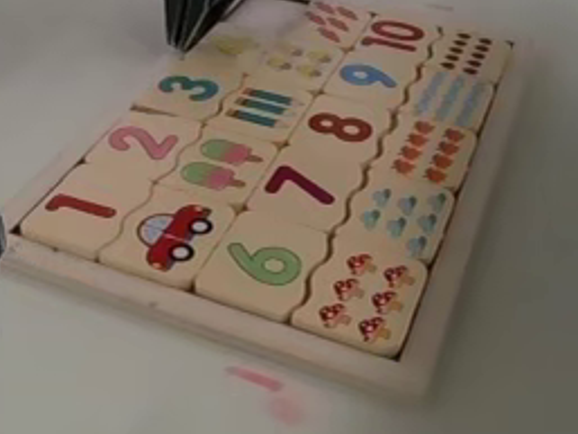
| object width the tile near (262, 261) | 2.6cm. |
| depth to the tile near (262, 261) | 24.1cm. |
